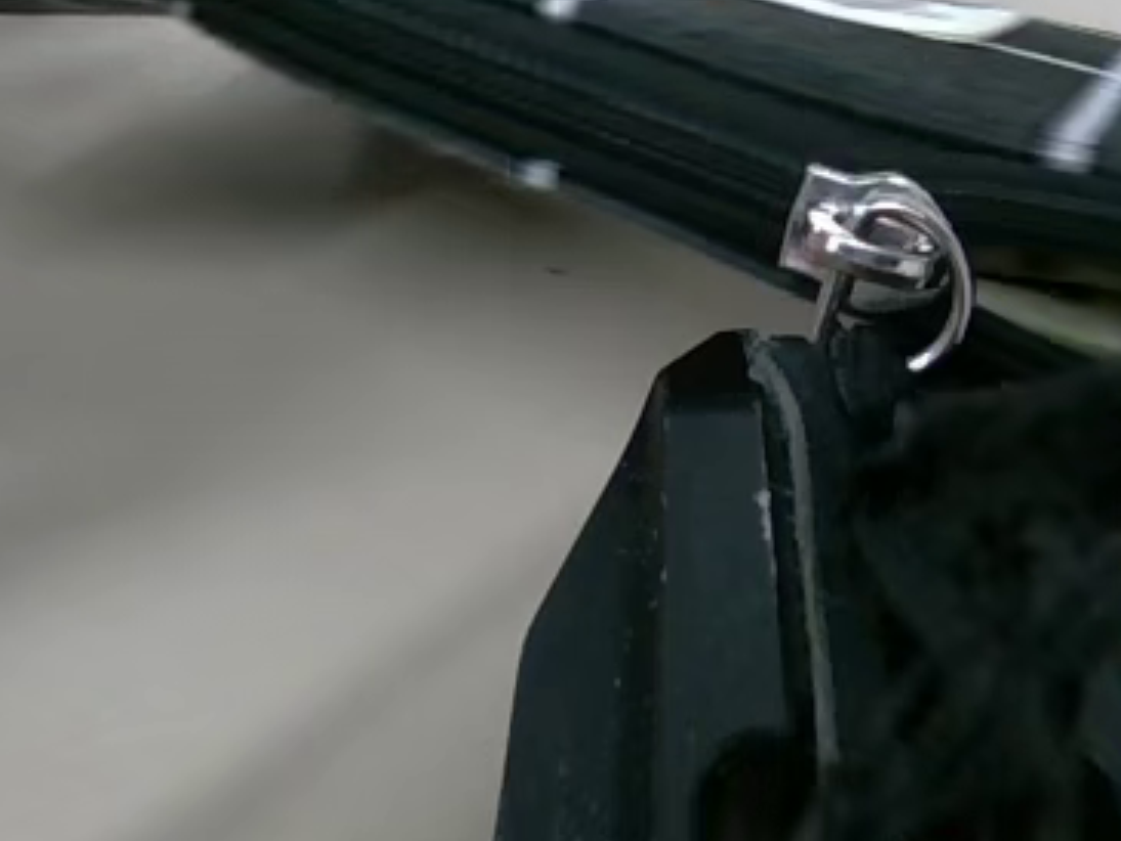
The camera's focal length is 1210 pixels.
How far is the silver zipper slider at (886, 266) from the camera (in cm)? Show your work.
True size ~ 1.4 cm
Edges: (787, 231), (972, 298)
Size in the image = sqrt((972 - 787)**2 + (298 - 231)**2) = 197 px
Depth = focal length * true size / size in the image = 1210 * 1.4 / 197 = 8.6 cm
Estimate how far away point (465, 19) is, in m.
0.108
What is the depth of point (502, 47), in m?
0.105
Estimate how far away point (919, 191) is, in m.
0.086
